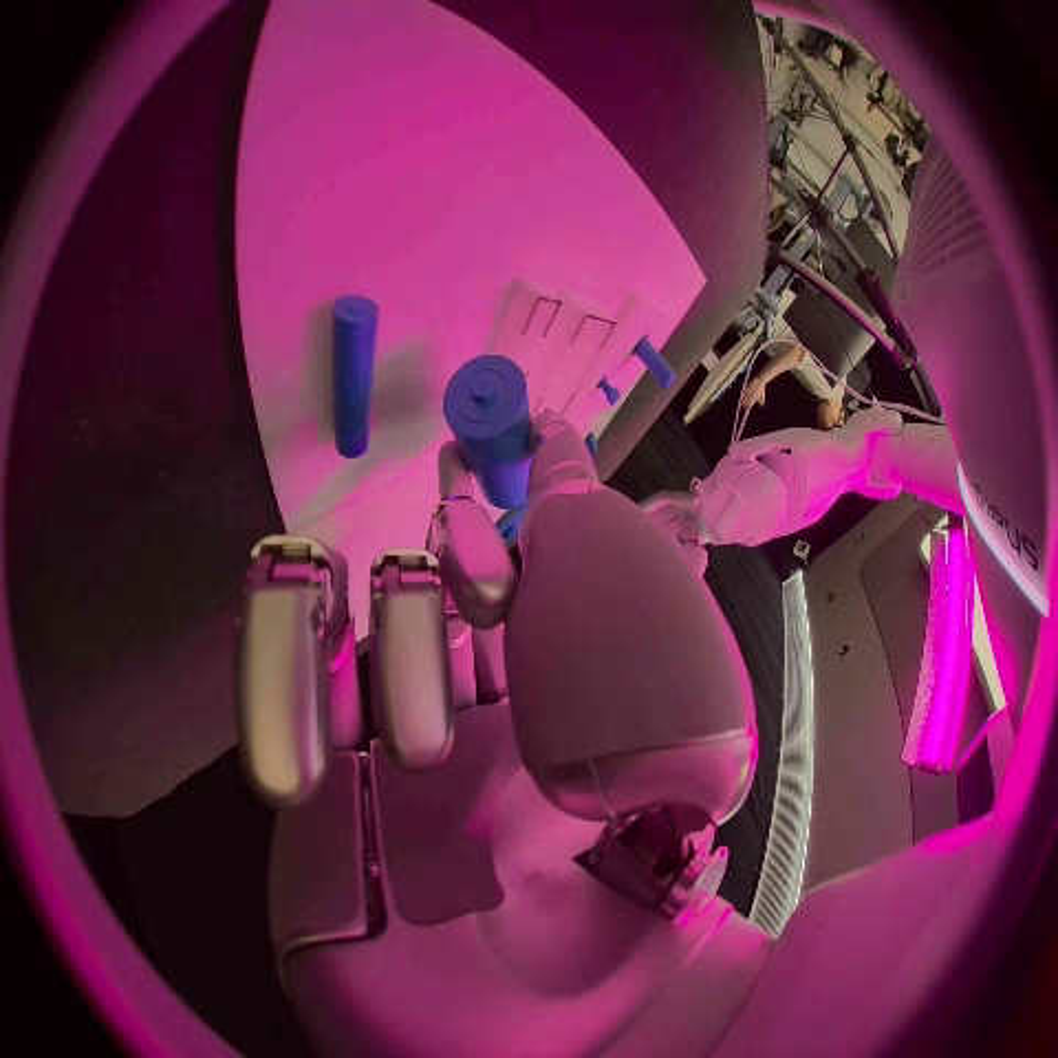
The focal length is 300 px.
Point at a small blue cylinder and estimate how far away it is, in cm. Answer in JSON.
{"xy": [353, 318], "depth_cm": 7.0}
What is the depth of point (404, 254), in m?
0.078
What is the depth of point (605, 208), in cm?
11.1
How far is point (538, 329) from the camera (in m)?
0.134
